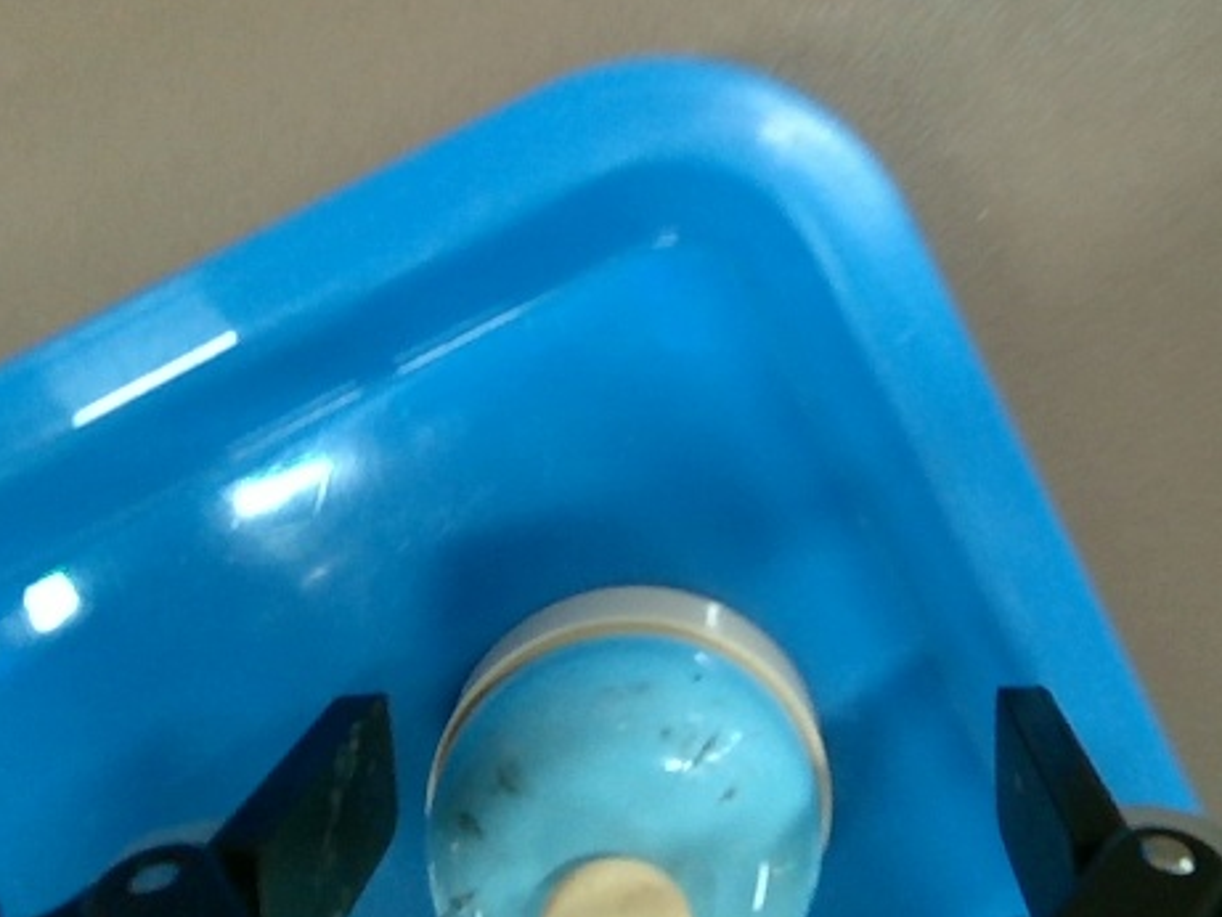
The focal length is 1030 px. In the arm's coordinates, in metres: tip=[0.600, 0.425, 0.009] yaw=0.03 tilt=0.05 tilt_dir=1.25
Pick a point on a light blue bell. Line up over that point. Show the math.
Light blue bell: at (629, 769)
Going straight down, the gripper lands at: (694, 708)
Error right in the image ≈ -0.008 m
Error up in the image ≈ 0.005 m (as if seen from straight overhead; perspective puts the point's pixel below the landing spot)
Image right, in the arm's axes = (cos(yaw), sin(yaw)) = (cos(0.03), sin(0.03)) = (1.000, 0.030)
Image up, in the arm's axes = (-sin(yaw), cos(yaw)) = (-0.030, 1.000)
Move = error right × image right + error up × image up = -0.008 × (1.000, 0.030) + 0.005 × (-0.030, 1.000) = (-0.008, 0.005) m
New position = tip + move = (0.600, 0.425) + (-0.008, 0.005) = (0.592, 0.430) m
Length of the move = √((-0.008)² + 0.005²) = 0.009 m
Lined up already (within 0.02 m)? 0.009 < 0.02, so yes
